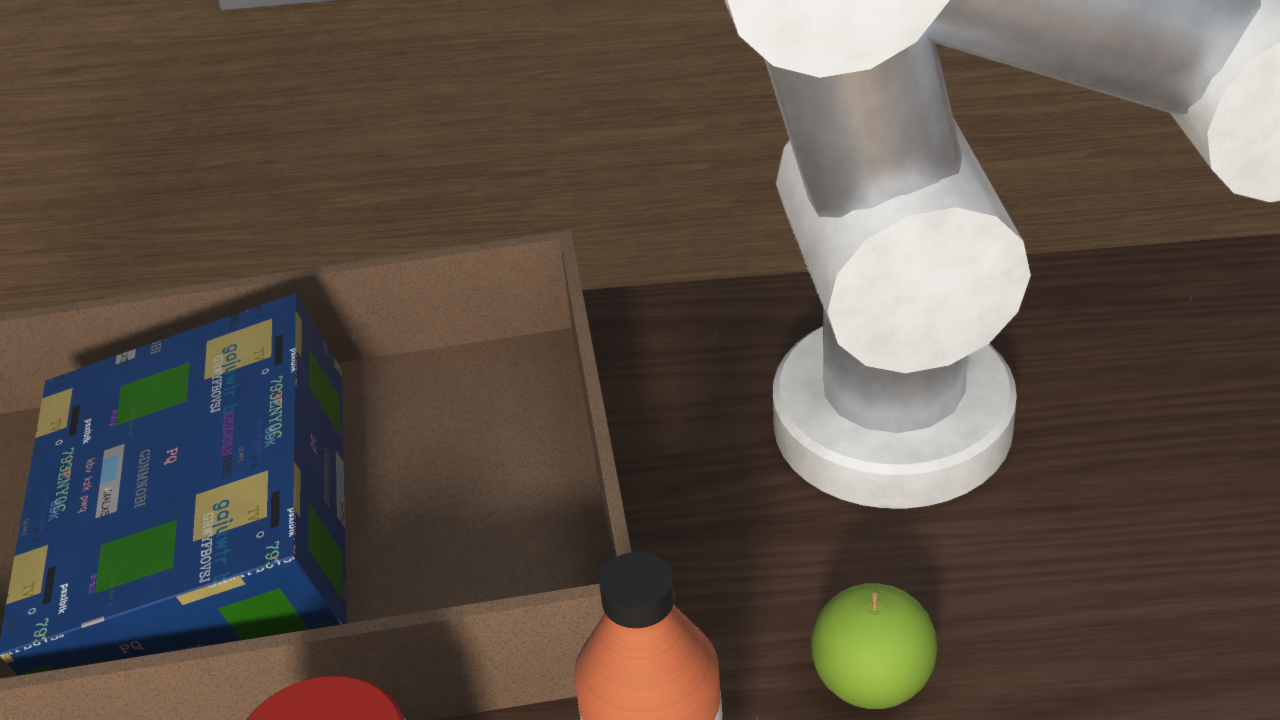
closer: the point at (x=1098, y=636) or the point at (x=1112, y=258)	the point at (x=1098, y=636)
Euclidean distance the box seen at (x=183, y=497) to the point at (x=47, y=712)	5.0 inches
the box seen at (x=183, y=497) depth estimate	36.0 inches
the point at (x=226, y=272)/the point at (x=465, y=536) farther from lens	the point at (x=226, y=272)
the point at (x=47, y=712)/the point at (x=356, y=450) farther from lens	the point at (x=356, y=450)
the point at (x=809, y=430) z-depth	39.0 inches
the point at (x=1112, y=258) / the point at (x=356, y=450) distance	19.8 inches
